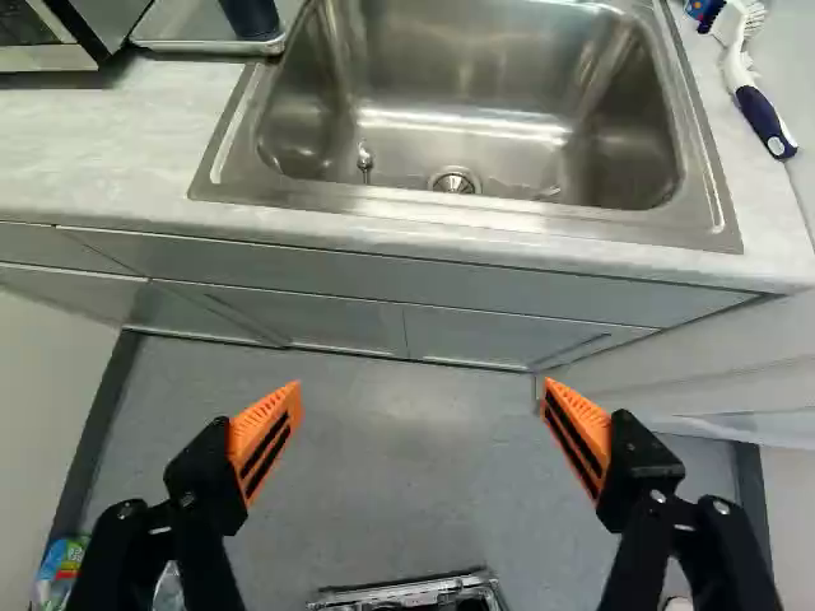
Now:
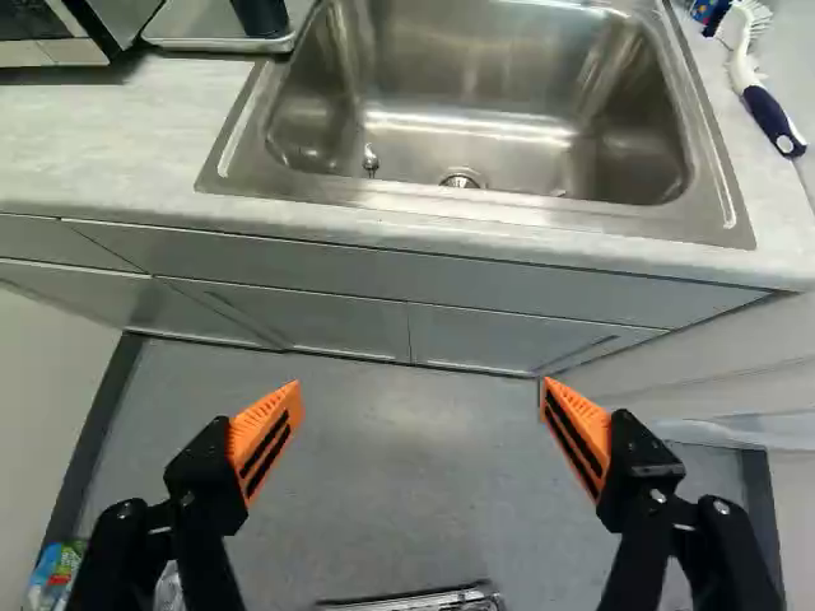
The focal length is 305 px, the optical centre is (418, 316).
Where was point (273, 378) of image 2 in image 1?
[272, 374]
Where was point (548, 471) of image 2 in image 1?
[543, 463]
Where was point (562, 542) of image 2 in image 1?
[557, 532]
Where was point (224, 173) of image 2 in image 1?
[216, 180]
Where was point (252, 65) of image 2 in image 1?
[243, 68]
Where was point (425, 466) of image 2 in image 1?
[424, 459]
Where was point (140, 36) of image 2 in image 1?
[129, 39]
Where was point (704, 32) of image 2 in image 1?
[699, 29]
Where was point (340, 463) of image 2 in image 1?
[340, 458]
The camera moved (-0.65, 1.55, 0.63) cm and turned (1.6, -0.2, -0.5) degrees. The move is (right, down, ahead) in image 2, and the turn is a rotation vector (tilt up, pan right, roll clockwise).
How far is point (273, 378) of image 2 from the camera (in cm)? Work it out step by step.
Match in image 1: (272, 374)
Lens distortion: small
Without the rotation = (272, 374) rotated by (-1.6, 0.2, 0.5) degrees = (272, 381)
Parallax in y = 381 - 378 = 3 px, too small to triangulate
Estimated depth ~ 107.7 cm
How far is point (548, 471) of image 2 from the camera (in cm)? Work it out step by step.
Match in image 1: (543, 463)
Lens distortion: small
Without the rotation = (543, 463) rotated by (-1.6, 0.2, 0.5) degrees = (545, 475)
Parallax in y = 475 - 471 = 4 px, too small to triangulate
Estimated depth ~ 100.5 cm
